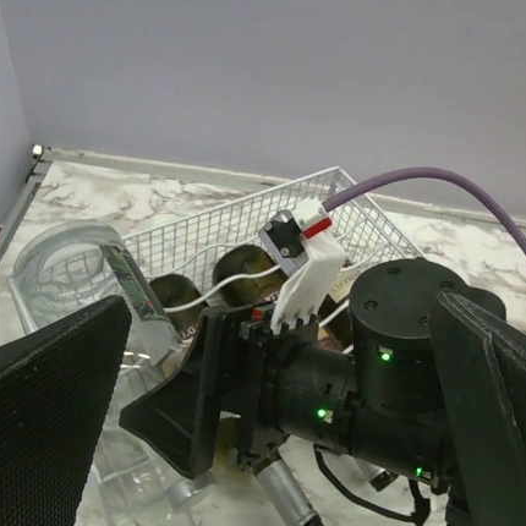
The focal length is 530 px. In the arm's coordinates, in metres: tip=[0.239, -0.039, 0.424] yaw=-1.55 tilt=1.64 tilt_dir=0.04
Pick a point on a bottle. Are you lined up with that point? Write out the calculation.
Bottle: pixel (82, 275)
Going straight down, the gripper lands: below the image
Offset right in the image ≈ -0.128 m
Offset up in the image ≈ 0.192 m
Image right, in the arm's axes = (cos(yaw), sin(yaw)) = (cos(-1.55), sin(-1.55)) = (0.021, -1.000)
Image up, in the arm's axes = (-sin(yaw), cos(yaw)) = (1.000, 0.021)
Move = offset right × image right + offset up × image up = -0.128 × (0.021, -1.000) + 0.192 × (1.000, 0.021) = (0.189, 0.132) m
New position = tip + move = (0.239, -0.039) + (0.189, 0.132) = (0.428, 0.093) m
Length of the move = √(0.189² + 0.132²) = 0.231 m
Lined up (within 0.02 m)? 0.231 ≥ 0.02, so no
